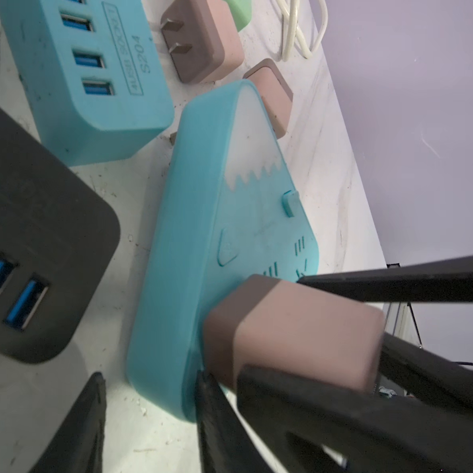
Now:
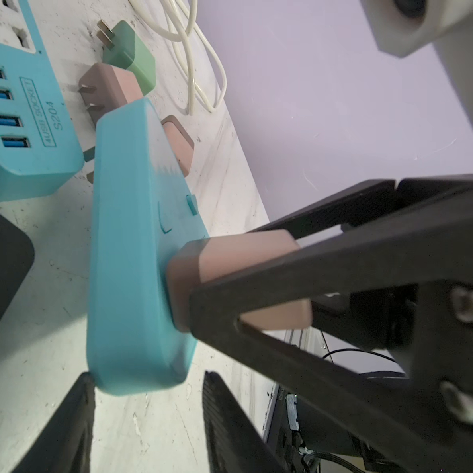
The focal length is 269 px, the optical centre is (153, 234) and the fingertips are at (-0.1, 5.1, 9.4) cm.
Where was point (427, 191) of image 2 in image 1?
out of view
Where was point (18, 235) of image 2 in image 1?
[102, 208]
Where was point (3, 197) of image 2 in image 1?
[82, 159]
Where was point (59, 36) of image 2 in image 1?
out of view
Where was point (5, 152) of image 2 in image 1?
[87, 101]
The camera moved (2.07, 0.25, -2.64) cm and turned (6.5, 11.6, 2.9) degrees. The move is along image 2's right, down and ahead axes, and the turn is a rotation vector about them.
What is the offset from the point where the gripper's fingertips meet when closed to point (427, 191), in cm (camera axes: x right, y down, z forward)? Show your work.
In image 1: out of view, so can't triangulate
Estimated depth ≈ 9.3 cm
Right of the camera = (x − centre x) × depth ÷ focal length = (427 − 153) × 9.3 ÷ 269 = 9.5 cm
Down from the camera = (y − centre y) × depth ÷ focal length = (191 − 234) × 9.3 ÷ 269 = -1.5 cm
From the fingertips = (right, down, depth) − fingertips = (9.5, -1.5, 9.3) − (-0.1, 5.1, 9.4) = (9.6, -6.6, -0.1) cm
Between the fingers? no
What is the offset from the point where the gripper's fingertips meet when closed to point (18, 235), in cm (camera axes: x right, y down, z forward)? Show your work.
In image 1: (102, 208)
Lens distortion: small
Without the rotation = (102, 208) rotated by (-6.5, -11.6, -2.9) degrees = (42, 242)
Shift in x = 42 − 18 = 24 px
Pixels from centre = 42 − 153 = -111 px
Depth = (focal length × move right − pixels from centre × move ahead) ÷ shift = (269 × 2.07 − (-111) × (-2.64)) ÷ 24 = (556.83 − 293.04) ÷ 24 = 263.79 ÷ 24 = 11.0 cm
Right of the camera = (x − centre x) × depth ÷ focal length = (18 − 153) × 11.0 ÷ 269 = -5.5 cm
Down from the camera = (y − centre y) × depth ÷ focal length = (235 − 234) × 11.0 ÷ 269 = 0.0 cm
From the fingertips = (right, down, depth) − fingertips = (-5.5, 0.0, 11.0) − (-0.1, 5.1, 9.4) = (-5.4, -5.1, 1.6) cm
Between the fingers? no
